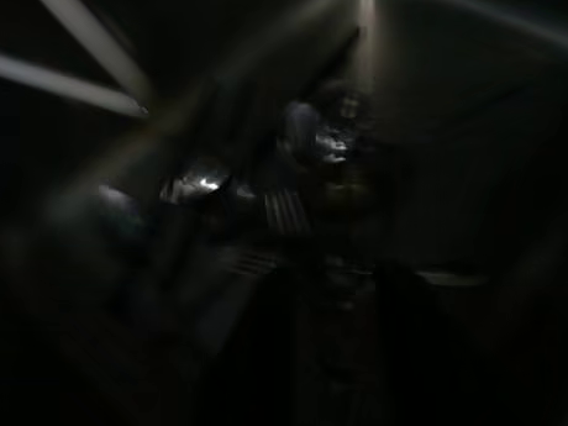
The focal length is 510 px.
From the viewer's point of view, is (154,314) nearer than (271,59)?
Yes

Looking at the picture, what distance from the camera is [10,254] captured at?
0.29 metres

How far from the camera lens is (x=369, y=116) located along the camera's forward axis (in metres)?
0.29

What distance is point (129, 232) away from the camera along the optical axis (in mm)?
277

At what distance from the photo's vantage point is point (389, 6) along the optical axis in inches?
14.24

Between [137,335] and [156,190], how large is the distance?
0.273ft

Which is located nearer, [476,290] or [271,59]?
[476,290]

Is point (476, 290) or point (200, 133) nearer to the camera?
point (476, 290)

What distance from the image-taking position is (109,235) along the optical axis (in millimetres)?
279

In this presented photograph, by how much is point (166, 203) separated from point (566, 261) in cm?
20.0

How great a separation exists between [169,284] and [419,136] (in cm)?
15.5

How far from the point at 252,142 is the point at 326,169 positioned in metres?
0.05

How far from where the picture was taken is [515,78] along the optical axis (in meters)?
0.31

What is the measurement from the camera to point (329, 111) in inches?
11.52

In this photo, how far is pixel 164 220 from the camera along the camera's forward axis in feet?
0.91

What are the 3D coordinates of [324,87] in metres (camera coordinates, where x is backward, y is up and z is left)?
(-0.326, 0.082, -0.026)

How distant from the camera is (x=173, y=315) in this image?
247 millimetres

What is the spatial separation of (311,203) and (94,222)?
0.12m

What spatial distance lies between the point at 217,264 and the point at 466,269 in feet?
0.39

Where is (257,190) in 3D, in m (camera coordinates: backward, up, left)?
(-0.275, 0.012, 0.014)

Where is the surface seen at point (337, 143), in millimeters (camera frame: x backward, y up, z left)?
(-277, 38, -30)
